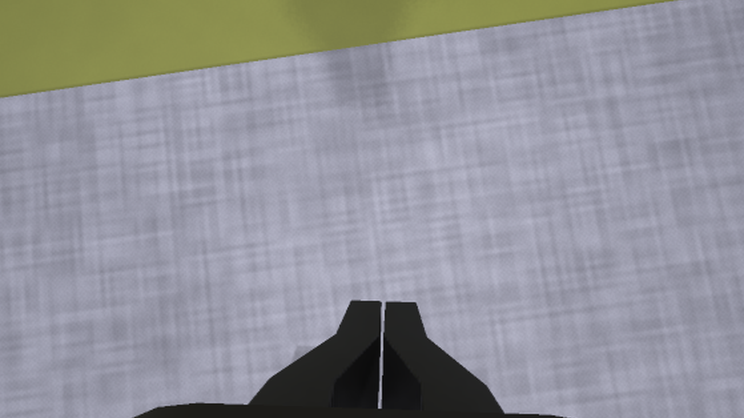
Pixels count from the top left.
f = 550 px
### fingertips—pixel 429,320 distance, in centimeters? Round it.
~6 centimeters.

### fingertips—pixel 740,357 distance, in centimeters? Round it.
~14 centimeters.

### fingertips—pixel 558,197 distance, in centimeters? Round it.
~9 centimeters.

